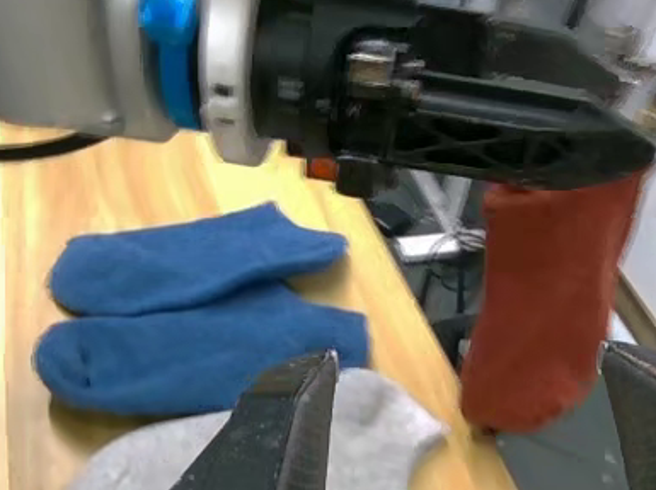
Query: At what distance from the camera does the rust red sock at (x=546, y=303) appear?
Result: From the lens, the rust red sock at (x=546, y=303) is about 32.5 centimeters away.
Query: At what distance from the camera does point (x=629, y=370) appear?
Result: From the lens, point (x=629, y=370) is about 8.6 centimeters away.
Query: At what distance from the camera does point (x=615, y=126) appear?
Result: From the lens, point (x=615, y=126) is about 18.1 centimeters away.
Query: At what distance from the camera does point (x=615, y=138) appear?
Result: From the lens, point (x=615, y=138) is about 18.3 centimeters away.
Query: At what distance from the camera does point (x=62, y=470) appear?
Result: From the lens, point (x=62, y=470) is about 34.0 centimeters away.
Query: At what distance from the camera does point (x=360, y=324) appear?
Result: From the lens, point (x=360, y=324) is about 42.5 centimeters away.
